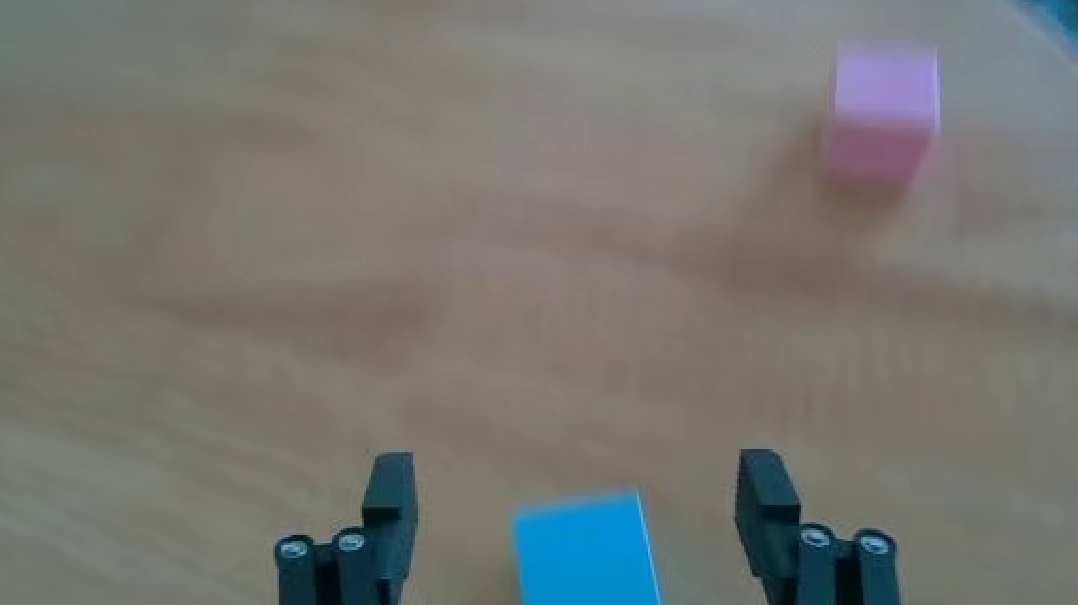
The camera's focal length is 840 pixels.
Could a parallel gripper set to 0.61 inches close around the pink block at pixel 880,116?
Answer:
no
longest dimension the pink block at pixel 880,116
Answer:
1.8 inches
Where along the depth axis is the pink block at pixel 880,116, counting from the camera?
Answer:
9.8 inches
